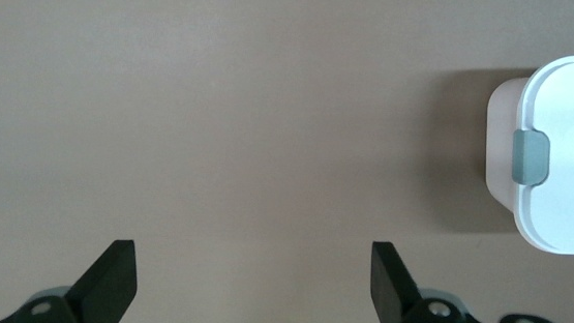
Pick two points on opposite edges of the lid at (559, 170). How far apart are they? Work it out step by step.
True size: about 23.4 cm
Edges: (559, 60), (559, 253)
Size in pixels = 253 - 60 = 193 px
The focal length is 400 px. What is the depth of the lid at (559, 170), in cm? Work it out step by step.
Distance from the camera = focal length * true size / size in pixels = 400 * 23.4 / 193 = 48.5 cm
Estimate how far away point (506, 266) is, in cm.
64.3
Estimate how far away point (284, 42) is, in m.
0.62
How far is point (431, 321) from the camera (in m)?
0.10
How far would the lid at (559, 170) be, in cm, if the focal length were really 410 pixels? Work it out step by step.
Distance from the camera = focal length * true size / size in pixels = 410 * 23.4 / 193 = 49.7 cm
